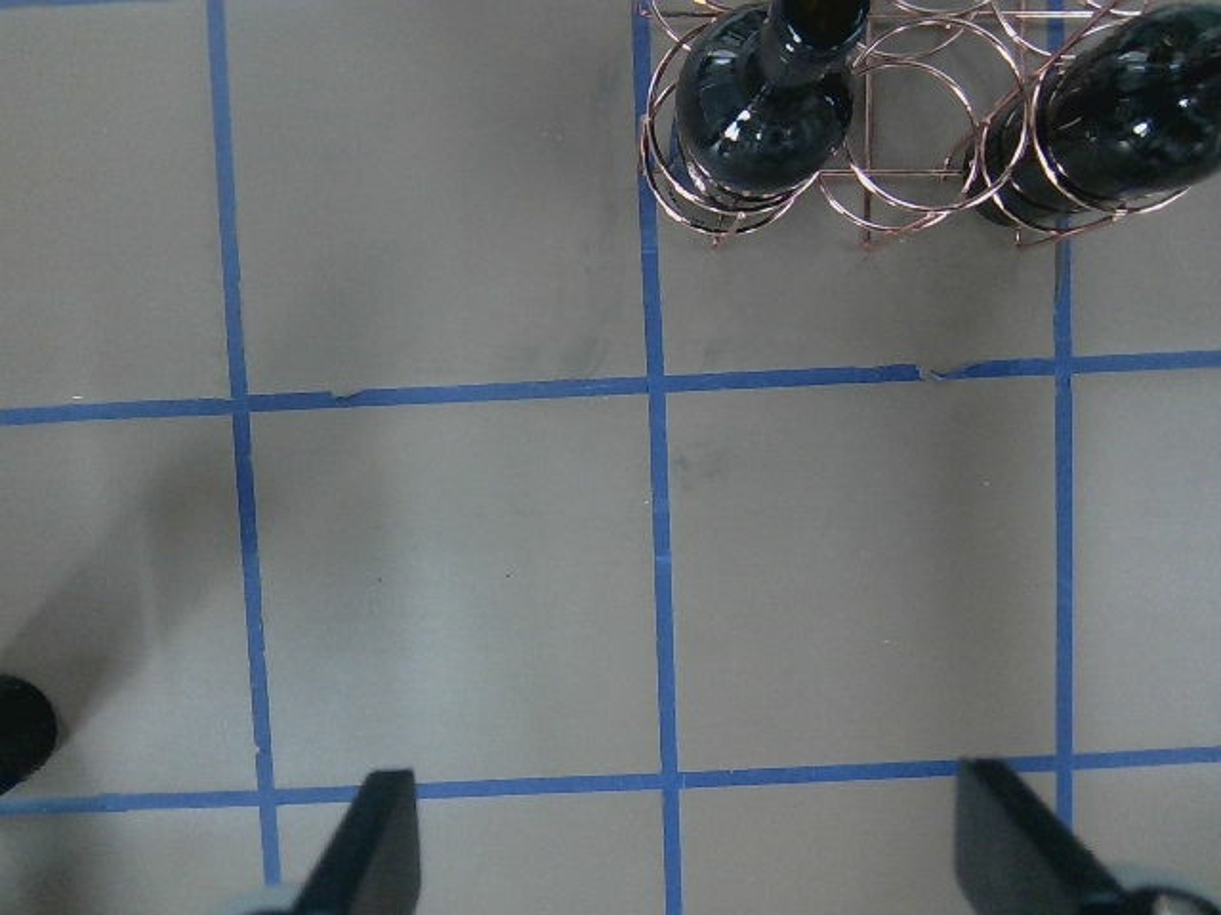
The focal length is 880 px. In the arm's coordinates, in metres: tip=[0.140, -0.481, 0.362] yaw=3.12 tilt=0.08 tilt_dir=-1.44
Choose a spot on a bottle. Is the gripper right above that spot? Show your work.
Bottle: pixel (1130, 115)
Spot straight below the gripper: (645, 545)
Error right in the image ≈ 0.190 m
Error up in the image ≈ 0.186 m
Image right, in the arm's axes = (cos(yaw), sin(yaw)) = (cos(3.12), sin(3.12)) = (-1.000, 0.022)
Image up, in the arm's axes = (-sin(yaw), cos(yaw)) = (-0.022, -1.000)
Move = error right × image right + error up × image up = 0.190 × (-1.000, 0.022) + 0.186 × (-0.022, -1.000) = (-0.194, -0.182) m
New position = tip + move = (0.140, -0.481) + (-0.194, -0.182) = (-0.054, -0.663) m
Length of the move = √((-0.194)² + (-0.182)²) = 0.266 m
Lined up (within 0.02 m)? 0.266 ≥ 0.02, so no
